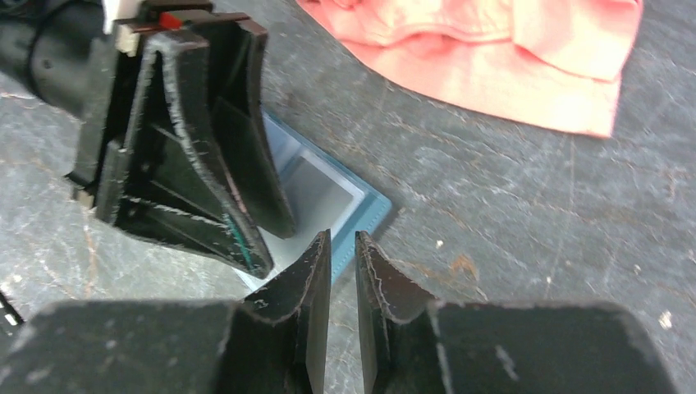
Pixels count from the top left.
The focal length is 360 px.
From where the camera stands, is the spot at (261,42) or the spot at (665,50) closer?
the spot at (261,42)
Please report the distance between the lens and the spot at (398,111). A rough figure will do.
10 in
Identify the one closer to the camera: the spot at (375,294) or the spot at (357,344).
the spot at (375,294)
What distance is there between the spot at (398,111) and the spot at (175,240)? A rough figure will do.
6 in
